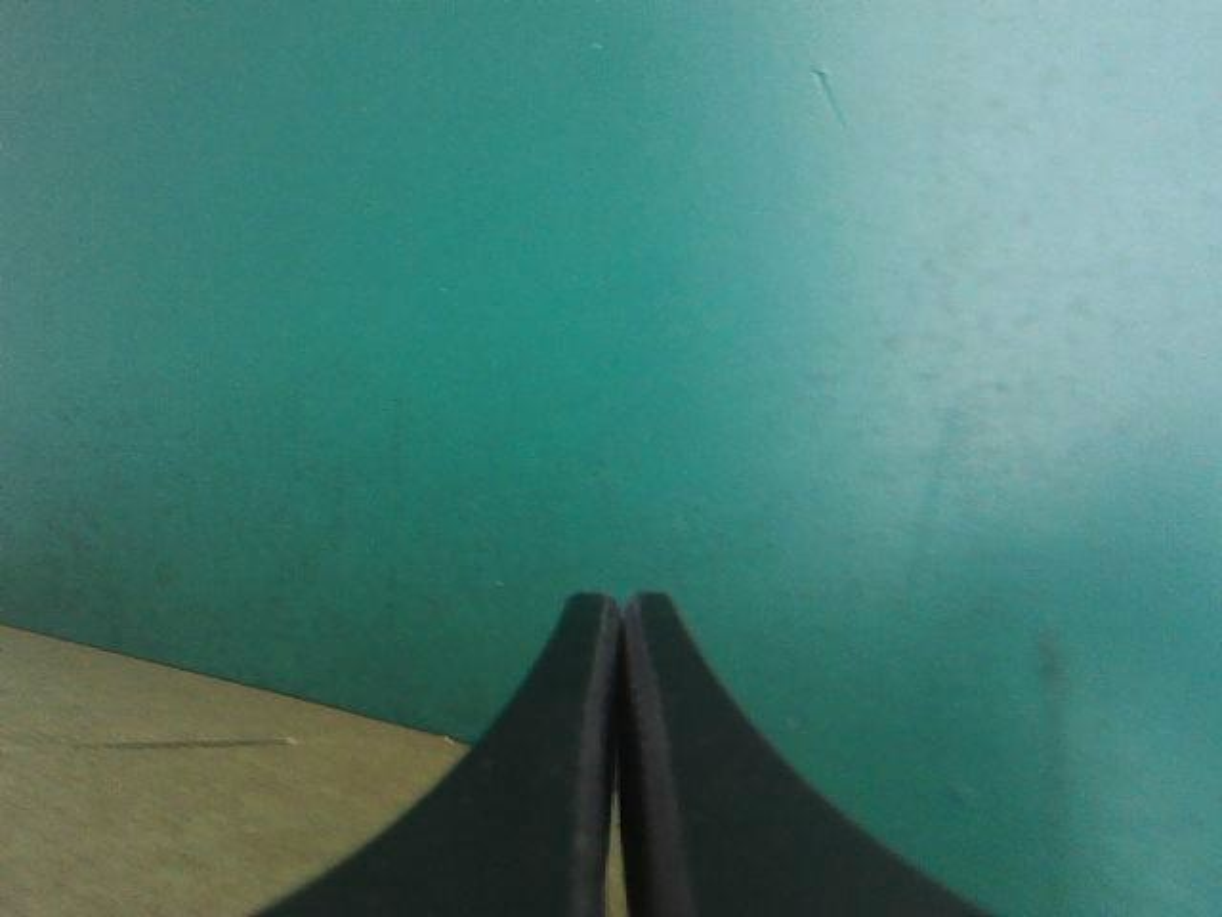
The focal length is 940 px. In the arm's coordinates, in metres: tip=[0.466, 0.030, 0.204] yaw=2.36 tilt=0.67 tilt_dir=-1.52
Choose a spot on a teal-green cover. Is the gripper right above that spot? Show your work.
Teal-green cover: pixel (426, 319)
Going straight down, the gripper lands at: (870, 582)
Error right in the image ≈ -0.140 m
Error up in the image ≈ 0.073 m
Image right, in the arm's axes = (cos(yaw), sin(yaw)) = (cos(2.36), sin(2.36)) = (-0.710, 0.704)
Image up, in the arm's axes = (-sin(yaw), cos(yaw)) = (-0.704, -0.710)
Move = error right × image right + error up × image up = -0.140 × (-0.710, 0.704) + 0.073 × (-0.704, -0.710) = (0.048, -0.150) m
New position = tip + move = (0.466, 0.030) + (0.048, -0.150) = (0.514, -0.120) m
Distance to move = √(0.048² + (-0.150)²) = 0.157 m
Lined up (within 0.02 m)? 0.157 ≥ 0.02, so no
